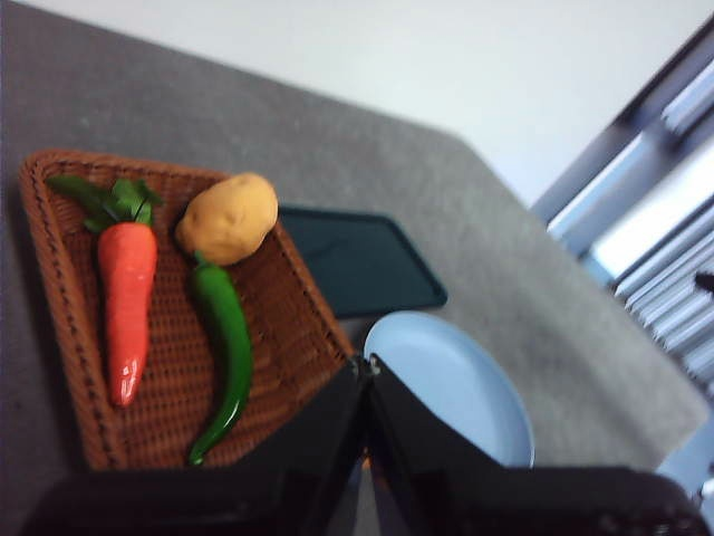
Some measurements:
- the basket seen at x=67, y=290 horizontal offset from tool tip: 17.7cm left
- fingers closest to the pepper seen at x=224, y=352 or the potato seen at x=229, y=218: the pepper
- the carrot seen at x=126, y=307 L-R distance from jaws: 16.1cm left
- the plate seen at x=457, y=385 depth along approach from the fingertips: 36.1cm
- forward gap from fingertips along the gripper's pointing direction to the basket seen at x=67, y=290: 17.3cm
